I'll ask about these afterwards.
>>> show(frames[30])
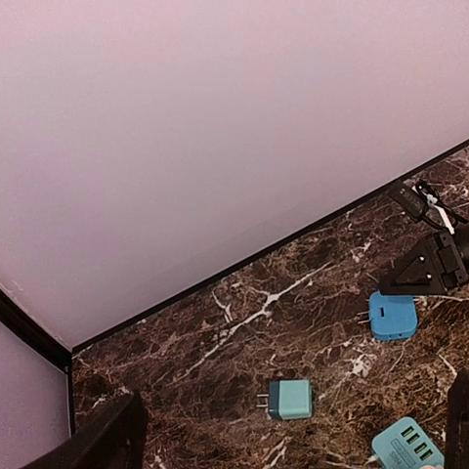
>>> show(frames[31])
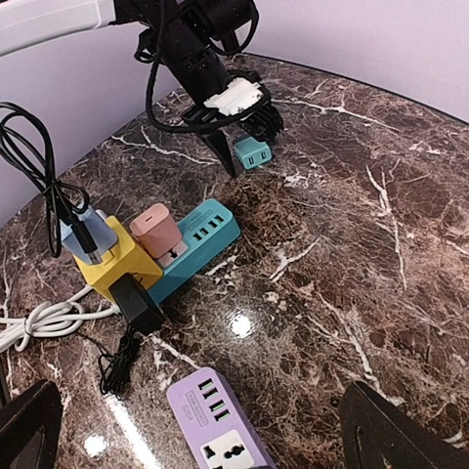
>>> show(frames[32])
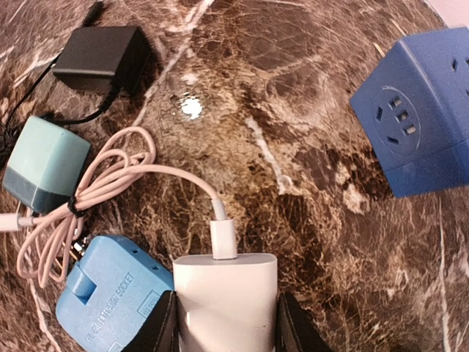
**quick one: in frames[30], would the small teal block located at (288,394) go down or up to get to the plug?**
up

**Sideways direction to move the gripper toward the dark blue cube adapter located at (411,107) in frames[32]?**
right

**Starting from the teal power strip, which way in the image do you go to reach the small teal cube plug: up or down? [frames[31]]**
up

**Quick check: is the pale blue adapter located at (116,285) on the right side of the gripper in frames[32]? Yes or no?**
no

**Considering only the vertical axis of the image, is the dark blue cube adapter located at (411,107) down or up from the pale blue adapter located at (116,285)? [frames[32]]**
up

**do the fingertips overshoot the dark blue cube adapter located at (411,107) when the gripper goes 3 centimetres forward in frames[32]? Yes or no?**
yes

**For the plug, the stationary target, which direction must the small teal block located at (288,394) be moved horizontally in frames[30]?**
right

